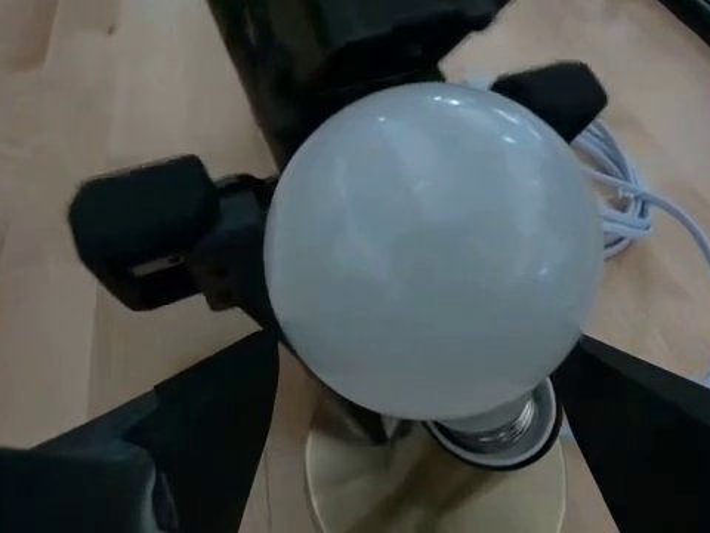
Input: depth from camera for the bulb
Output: 7.5 cm
